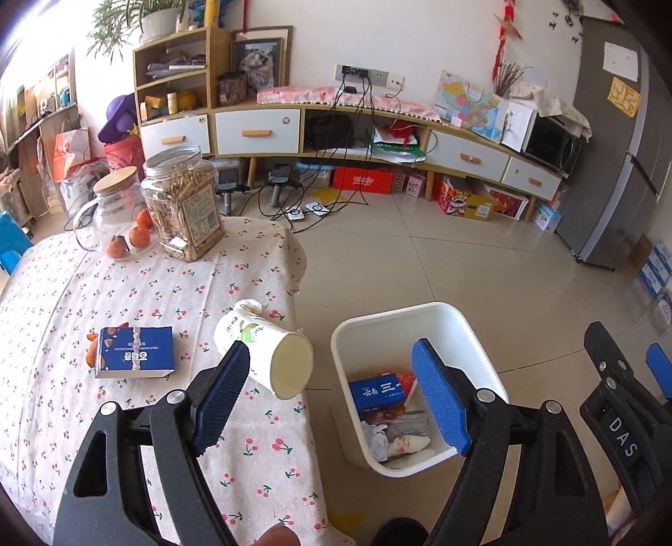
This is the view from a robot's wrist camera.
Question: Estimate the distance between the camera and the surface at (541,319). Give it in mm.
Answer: 728 mm

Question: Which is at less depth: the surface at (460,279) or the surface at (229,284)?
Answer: the surface at (229,284)

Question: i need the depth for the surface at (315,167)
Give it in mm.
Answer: 1089 mm

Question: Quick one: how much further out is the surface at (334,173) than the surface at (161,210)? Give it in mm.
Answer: 844 mm

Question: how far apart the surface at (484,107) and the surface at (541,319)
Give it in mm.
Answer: 1083 mm

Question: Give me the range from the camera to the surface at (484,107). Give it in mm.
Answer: 968 mm

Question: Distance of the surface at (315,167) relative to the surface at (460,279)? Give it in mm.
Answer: 770 mm

